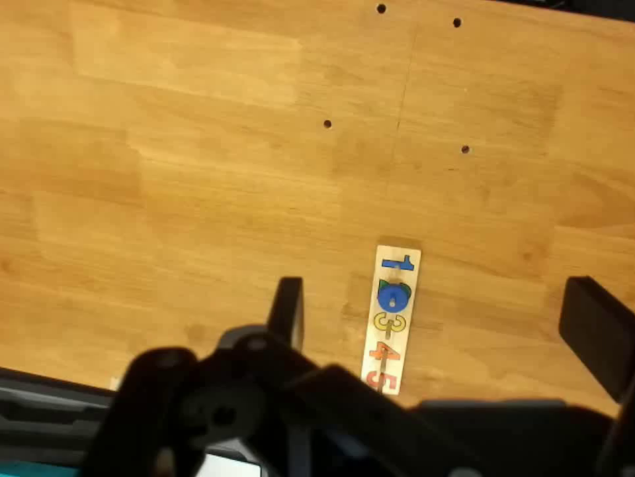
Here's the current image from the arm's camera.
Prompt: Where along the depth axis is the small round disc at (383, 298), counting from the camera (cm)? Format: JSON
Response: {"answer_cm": 61.5}

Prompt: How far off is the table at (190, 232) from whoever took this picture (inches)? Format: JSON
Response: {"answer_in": 25.3}

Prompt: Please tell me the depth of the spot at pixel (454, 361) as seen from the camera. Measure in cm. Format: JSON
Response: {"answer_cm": 63.0}

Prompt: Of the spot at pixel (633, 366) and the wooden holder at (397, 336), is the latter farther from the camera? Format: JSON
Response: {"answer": true}

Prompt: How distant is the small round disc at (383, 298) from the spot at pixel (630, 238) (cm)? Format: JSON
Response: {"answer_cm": 29.4}

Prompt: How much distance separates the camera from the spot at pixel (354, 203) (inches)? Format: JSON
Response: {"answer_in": 23.0}

